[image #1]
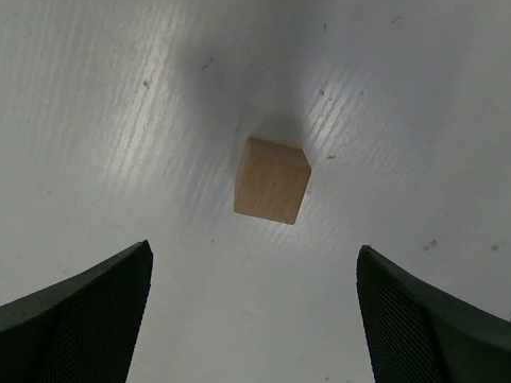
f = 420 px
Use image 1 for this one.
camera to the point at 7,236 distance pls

about 229 millimetres

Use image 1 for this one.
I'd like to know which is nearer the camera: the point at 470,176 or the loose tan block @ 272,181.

the loose tan block @ 272,181

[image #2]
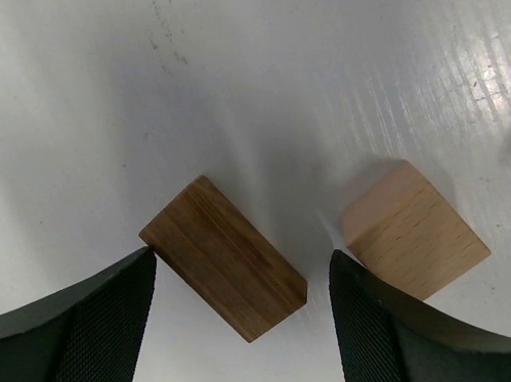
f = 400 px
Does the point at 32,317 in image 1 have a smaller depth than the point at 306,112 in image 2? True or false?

true

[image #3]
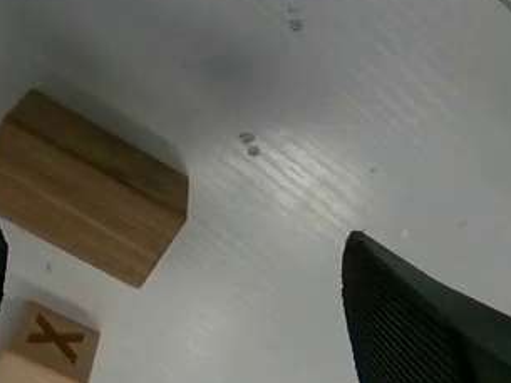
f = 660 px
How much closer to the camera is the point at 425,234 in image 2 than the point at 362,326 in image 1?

148 millimetres

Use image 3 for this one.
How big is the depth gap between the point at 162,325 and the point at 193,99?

about 33 millimetres

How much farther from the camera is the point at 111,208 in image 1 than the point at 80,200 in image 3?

38 millimetres

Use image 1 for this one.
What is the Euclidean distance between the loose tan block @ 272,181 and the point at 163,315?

about 123 millimetres

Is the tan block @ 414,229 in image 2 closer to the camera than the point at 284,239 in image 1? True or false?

true

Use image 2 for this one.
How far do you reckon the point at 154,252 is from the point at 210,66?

about 68 millimetres

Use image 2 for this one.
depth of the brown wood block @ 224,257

about 138 millimetres

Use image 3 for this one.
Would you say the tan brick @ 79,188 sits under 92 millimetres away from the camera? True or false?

false

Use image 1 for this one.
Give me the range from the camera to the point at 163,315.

about 255 millimetres

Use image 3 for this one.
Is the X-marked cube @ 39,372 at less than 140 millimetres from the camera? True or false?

false

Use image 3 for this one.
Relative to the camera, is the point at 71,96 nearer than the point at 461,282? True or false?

true

